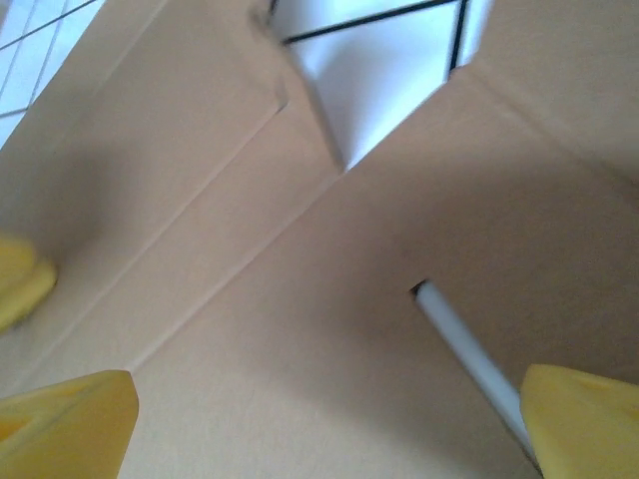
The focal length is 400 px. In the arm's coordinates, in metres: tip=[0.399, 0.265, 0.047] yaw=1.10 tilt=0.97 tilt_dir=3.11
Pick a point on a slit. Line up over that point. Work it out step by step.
Slit: pixel (469, 359)
Spot straight below the gripper: (387, 390)
Offset right in the image ≈ 0.025 m
Offset up in the image ≈ 0.007 m
Image right, in the arm's axes = (cos(yaw), sin(yaw)) = (cos(1.10), sin(1.10)) = (0.454, 0.891)
Image up, in the arm's axes = (-sin(yaw), cos(yaw)) = (-0.891, 0.454)
Move = offset right · image right + offset up · image up = 0.025 · (0.454, 0.891) + 0.007 · (-0.891, 0.454) = (0.005, 0.025) m
New position = tip + move = (0.399, 0.265) + (0.005, 0.025) = (0.404, 0.290) m
Distance to move = √(0.005² + 0.025²) = 0.025 m
Already lined up (within 0.02 m)? 0.025 ≥ 0.02, so no
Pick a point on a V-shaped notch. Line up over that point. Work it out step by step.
V-shaped notch: pixel (379, 90)
Spot straight below the gripper: (387, 390)
Offset right in the image ≈ 0.008 m (as if seen from straight overhead; perspective puts the point's pixel left of the landing spot)
Offset up in the image ≈ 0.107 m
Image right, in the arm's axes = (cos(yaw), sin(yaw)) = (cos(1.10), sin(1.10)) = (0.454, 0.891)
Image up, in the arm's axes = (-sin(yaw), cos(yaw)) = (-0.891, 0.454)
Move = offset right · image right + offset up · image up = 0.008 · (0.454, 0.891) + 0.107 · (-0.891, 0.454) = (-0.092, 0.056) m
New position = tip + move = (0.399, 0.265) + (-0.092, 0.056) = (0.307, 0.321) m
Distance to move = √((-0.092)² + 0.056²) = 0.108 m
Already lined up (within 0.02 m)? 0.108 ≥ 0.02, so no
